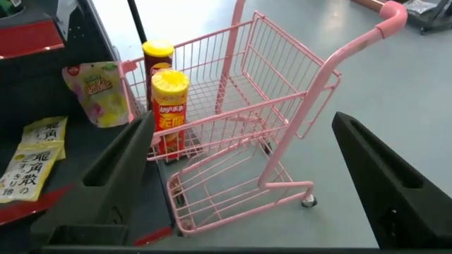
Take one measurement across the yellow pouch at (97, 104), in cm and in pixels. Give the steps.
Real size ≈ 20.1 cm
Edges: (89, 63), (102, 128)
Size in pixels = √((102 - 89)² + (128 - 63)²) = 66 px
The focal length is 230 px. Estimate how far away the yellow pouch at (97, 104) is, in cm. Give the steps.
Distance from the camera = focal length · real size / size in pixels = 230 · 20.1 / 66 = 70.0 cm
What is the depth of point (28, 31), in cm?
35.4
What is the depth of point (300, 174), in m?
1.25
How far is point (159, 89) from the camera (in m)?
0.41
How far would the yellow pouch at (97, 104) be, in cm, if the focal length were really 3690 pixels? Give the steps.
Distance from the camera = focal length · real size / size in pixels = 3690 · 20.1 / 66 = 1123.8 cm
